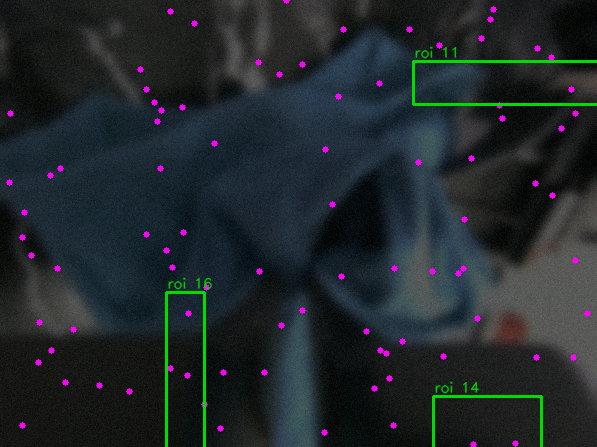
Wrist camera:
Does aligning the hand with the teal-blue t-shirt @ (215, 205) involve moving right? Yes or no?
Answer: No.
